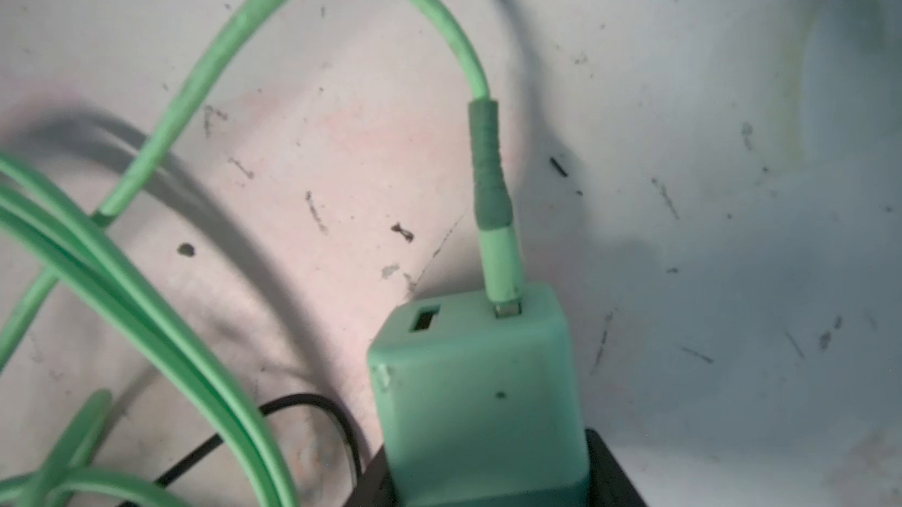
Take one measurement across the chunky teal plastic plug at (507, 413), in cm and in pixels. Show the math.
Actual size ≈ 3.9 cm
Endpoints: (383, 433), (579, 403)
Apparent size = √((579 - 383)² + (433 - 403)²) = 198 px
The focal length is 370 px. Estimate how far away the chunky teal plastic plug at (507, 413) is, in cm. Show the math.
Distance = focal length · actual size / apparent size = 370 · 3.9 / 198 = 7.3 cm
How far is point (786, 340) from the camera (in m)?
0.098
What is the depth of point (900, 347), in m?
0.098
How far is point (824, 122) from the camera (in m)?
0.087
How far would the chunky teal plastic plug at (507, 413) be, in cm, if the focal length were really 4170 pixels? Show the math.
Distance = focal length · actual size / apparent size = 4170 · 3.9 / 198 = 82.1 cm
